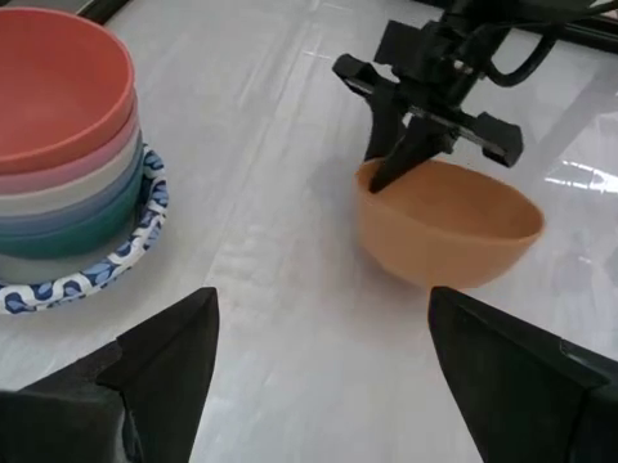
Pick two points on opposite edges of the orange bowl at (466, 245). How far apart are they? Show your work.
Real size ≈ 14.1 cm
Edge pixels: (358, 224), (543, 224)
Size in the image = 543 - 358 = 185 px
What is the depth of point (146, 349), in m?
0.071
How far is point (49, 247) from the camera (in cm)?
29.6
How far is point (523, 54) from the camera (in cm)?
64.0
